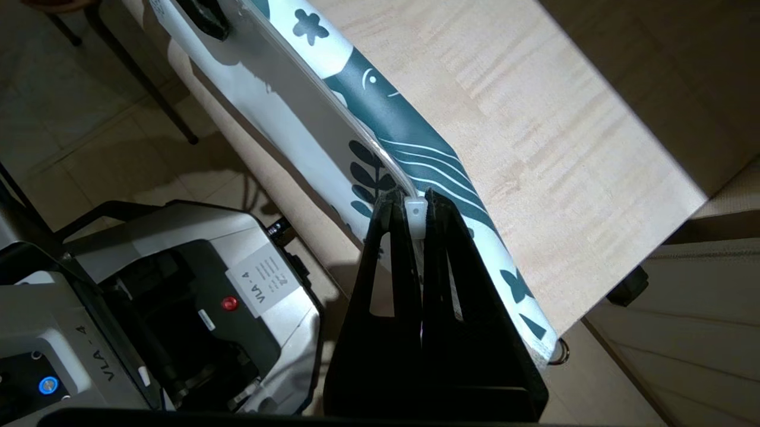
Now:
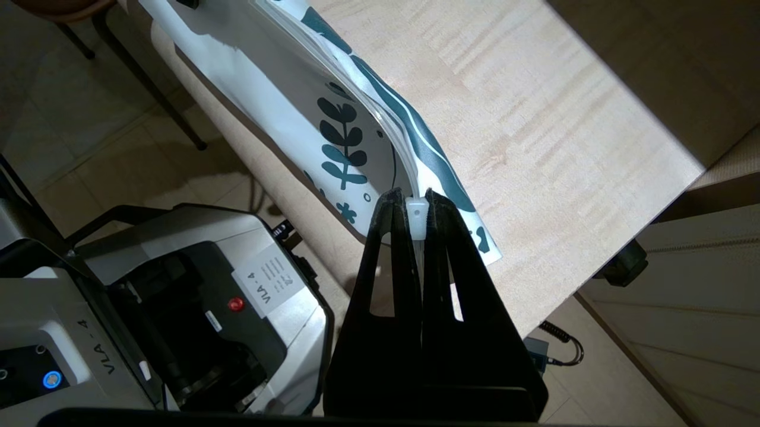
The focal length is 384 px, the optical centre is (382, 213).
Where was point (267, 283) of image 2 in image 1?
[261, 282]
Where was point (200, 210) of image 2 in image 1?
[193, 207]
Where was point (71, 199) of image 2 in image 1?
[57, 191]
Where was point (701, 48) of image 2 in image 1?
[707, 79]
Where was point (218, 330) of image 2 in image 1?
[212, 329]
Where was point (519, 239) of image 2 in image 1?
[531, 264]
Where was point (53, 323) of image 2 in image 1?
[52, 330]
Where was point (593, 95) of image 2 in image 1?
[604, 123]
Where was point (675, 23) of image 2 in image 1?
[683, 54]
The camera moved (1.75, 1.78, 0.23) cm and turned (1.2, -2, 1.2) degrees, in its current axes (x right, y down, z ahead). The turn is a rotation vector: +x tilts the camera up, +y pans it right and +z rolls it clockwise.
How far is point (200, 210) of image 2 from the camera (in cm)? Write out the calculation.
Match in image 1: (193, 207)
Lens distortion: small
Without the rotation = (193, 207) rotated by (-1.2, 2, -1.2) degrees = (209, 219)
Disparity in x = 209 − 200 = 9 px, too small to triangulate
Estimated depth ≈ 75.1 cm
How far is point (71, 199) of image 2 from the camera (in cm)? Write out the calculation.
Match in image 1: (57, 191)
Lens distortion: small
Without the rotation = (57, 191) rotated by (-1.2, 2, -1.2) degrees = (79, 206)
Disparity in x = 79 − 71 = 8 px, too small to triangulate
Estimated depth ≈ 101.1 cm
